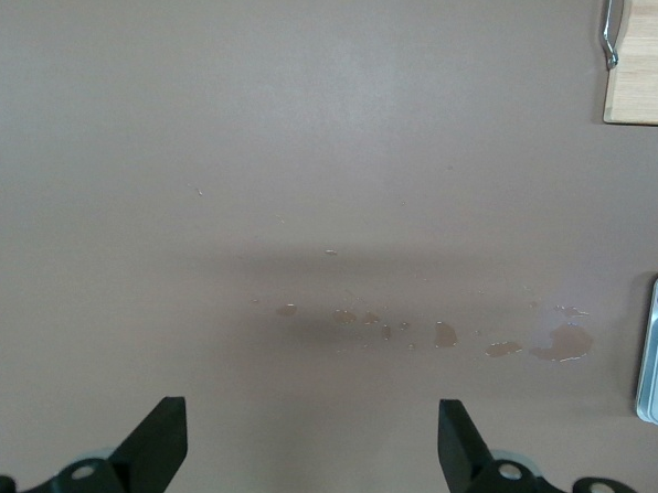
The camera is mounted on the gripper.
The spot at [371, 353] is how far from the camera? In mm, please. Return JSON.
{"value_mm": 567}
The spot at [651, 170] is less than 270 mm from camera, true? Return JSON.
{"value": false}
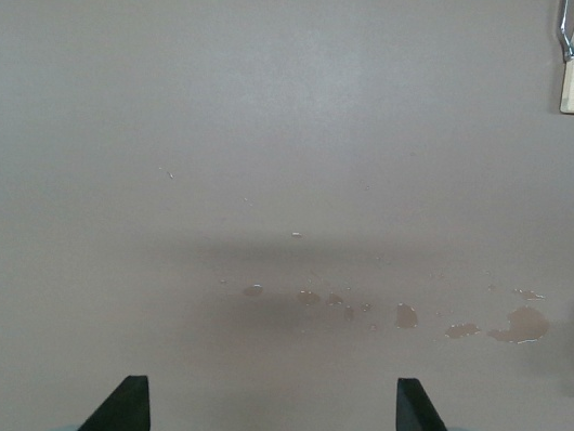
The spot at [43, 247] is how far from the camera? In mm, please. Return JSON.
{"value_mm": 572}
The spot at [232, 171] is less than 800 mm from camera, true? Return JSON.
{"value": true}
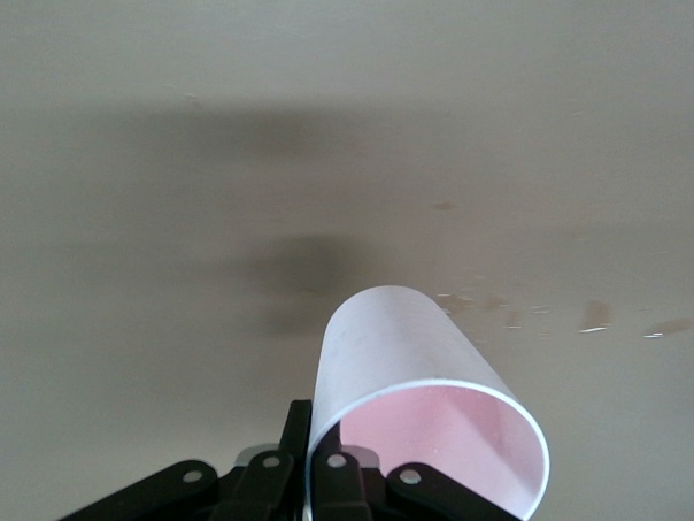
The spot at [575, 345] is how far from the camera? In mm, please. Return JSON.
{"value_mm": 402}
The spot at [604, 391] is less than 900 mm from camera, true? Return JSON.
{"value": true}
